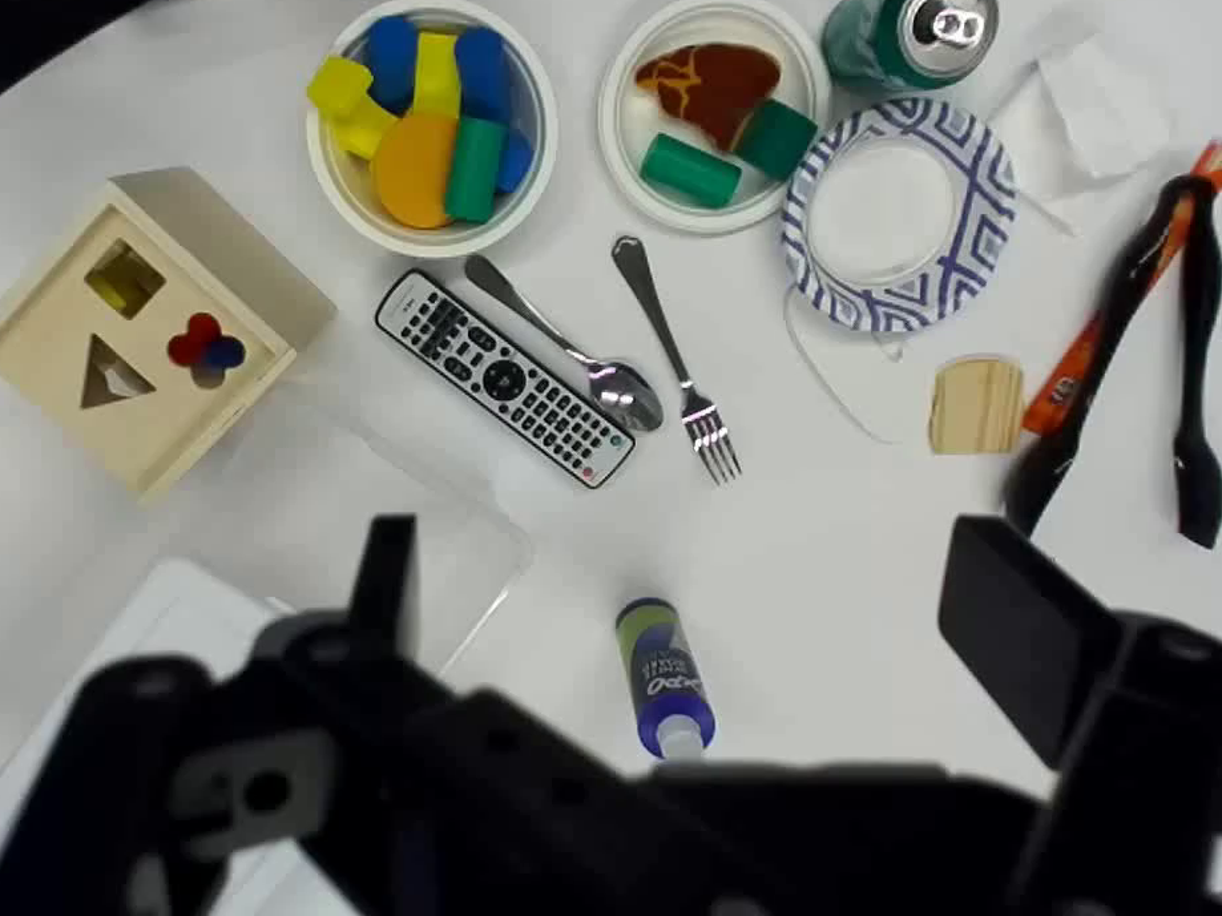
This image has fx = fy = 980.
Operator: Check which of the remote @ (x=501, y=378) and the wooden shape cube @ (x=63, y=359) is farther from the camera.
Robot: remote
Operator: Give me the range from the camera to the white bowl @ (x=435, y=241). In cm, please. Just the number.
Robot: 63.4
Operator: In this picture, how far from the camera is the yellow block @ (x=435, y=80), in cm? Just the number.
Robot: 60.8
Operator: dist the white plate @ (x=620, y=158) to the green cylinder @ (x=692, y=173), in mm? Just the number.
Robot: 49
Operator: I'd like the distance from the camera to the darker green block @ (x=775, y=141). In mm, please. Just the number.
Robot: 629
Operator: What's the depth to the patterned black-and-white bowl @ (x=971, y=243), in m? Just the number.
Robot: 0.670
